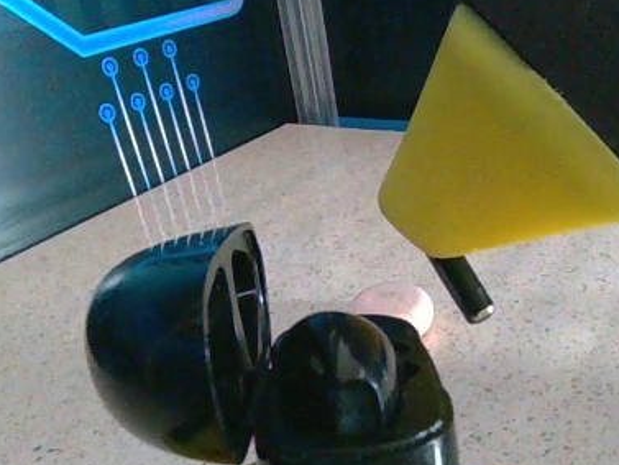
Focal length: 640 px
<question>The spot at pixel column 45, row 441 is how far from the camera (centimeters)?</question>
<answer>33.8 cm from the camera.</answer>
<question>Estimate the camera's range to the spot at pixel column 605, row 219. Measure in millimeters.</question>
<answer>I'd say 80 mm.</answer>
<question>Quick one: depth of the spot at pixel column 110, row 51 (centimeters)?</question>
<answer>About 63.3 cm from the camera.</answer>
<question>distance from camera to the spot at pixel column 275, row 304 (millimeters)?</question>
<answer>The depth is 424 mm.</answer>
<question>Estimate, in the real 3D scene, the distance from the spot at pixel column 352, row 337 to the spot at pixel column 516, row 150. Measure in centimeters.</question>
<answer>My estimate is 3.5 cm.</answer>
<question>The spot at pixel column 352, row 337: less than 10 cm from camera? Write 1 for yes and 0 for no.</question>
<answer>1</answer>
